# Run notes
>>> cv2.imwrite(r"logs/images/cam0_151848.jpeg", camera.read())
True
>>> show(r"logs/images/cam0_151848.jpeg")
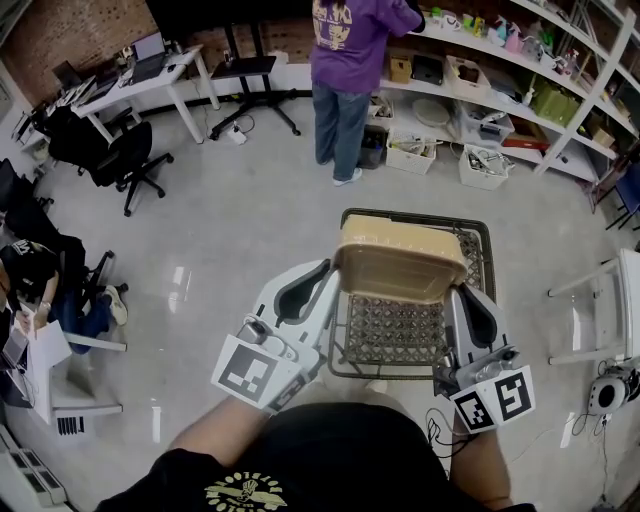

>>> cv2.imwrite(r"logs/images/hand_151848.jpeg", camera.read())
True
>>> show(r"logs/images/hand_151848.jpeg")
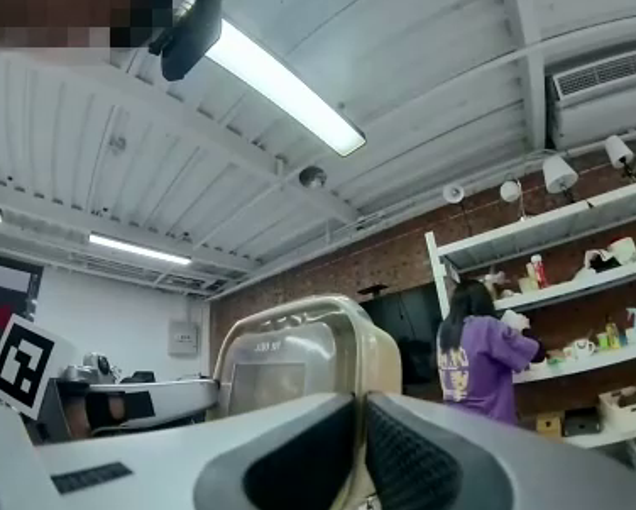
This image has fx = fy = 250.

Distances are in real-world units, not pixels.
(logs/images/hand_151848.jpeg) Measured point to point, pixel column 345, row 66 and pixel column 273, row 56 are 55cm apart.
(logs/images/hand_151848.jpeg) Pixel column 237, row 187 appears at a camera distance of 238cm.
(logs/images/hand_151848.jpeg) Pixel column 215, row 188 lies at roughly 237cm from the camera.
